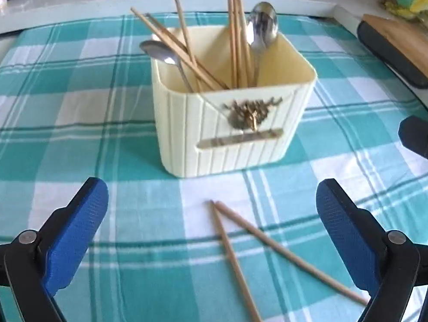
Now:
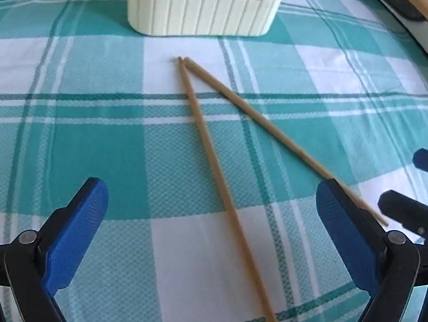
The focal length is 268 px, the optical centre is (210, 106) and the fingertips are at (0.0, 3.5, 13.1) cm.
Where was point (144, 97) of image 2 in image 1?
[187, 242]
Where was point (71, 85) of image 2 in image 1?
[125, 234]
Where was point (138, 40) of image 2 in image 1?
[174, 184]
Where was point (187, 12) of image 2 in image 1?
[214, 159]
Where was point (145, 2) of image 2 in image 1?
[177, 157]
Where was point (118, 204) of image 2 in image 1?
out of view
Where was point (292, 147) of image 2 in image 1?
[306, 268]
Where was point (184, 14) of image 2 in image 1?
[211, 161]
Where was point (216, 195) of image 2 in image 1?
[248, 312]
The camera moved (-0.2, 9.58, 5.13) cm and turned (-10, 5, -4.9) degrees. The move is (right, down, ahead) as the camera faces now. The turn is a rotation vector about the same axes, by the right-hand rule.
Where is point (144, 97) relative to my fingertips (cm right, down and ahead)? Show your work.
Match in image 1: (187, 242)
Lens distortion: too large to triangulate
Estimated depth ≈ 21.0 cm
Right of the camera = (x − centre x) × depth ÷ focal length = (144 − 210) × 21.0 ÷ 268 = -5.2 cm
Down from the camera = (y − centre y) × depth ÷ focal length = (97 − 106) × 21.0 ÷ 268 = -0.7 cm
Offset = (right, down, depth) − fingertips = (-5.2, -0.7, 21.0) − (0.0, 3.5, 13.1) = (-5.2, -4.2, 7.9) cm
Between the fingers? no
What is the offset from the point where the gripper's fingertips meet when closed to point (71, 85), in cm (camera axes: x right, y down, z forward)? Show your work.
Match in image 1: (125, 234)
Lens distortion: too large to triangulate
Estimated depth ≈ 20.1 cm
Right of the camera ≈ -11.5 cm
Down from the camera ≈ -1.7 cm
Offset = (right, down, depth) − fingertips = (-11.5, -1.7, 20.1) − (0.0, 3.5, 13.1) = (-11.5, -5.2, 7.0) cm
Between the fingers? no
